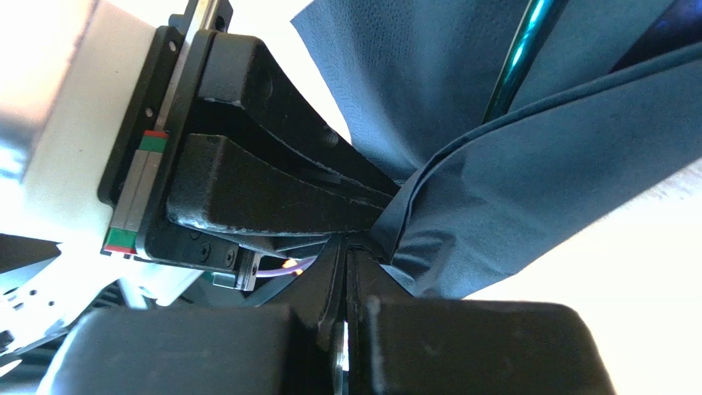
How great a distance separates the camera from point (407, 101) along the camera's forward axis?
0.139m

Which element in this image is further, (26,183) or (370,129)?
(370,129)

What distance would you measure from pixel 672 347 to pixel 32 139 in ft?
0.563

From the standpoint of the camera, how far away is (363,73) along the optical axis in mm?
153

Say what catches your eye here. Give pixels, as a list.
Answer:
- black paper (535, 189)

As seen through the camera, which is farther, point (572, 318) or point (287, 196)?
point (287, 196)

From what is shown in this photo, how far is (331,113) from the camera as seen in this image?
232mm

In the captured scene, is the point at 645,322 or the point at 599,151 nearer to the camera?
the point at 599,151

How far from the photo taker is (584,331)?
0.033m

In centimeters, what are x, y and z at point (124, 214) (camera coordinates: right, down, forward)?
(-5.1, 0.4, 8.1)

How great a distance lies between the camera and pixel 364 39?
137 mm

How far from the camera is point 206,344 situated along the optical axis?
0.032 meters

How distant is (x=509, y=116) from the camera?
92 millimetres

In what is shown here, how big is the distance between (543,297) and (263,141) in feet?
0.423

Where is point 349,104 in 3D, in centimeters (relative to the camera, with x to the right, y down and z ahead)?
(0.1, -4.9, 19.0)

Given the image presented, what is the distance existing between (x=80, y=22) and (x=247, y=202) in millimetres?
51

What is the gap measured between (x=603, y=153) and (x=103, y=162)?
0.371 feet

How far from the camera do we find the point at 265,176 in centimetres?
9.6
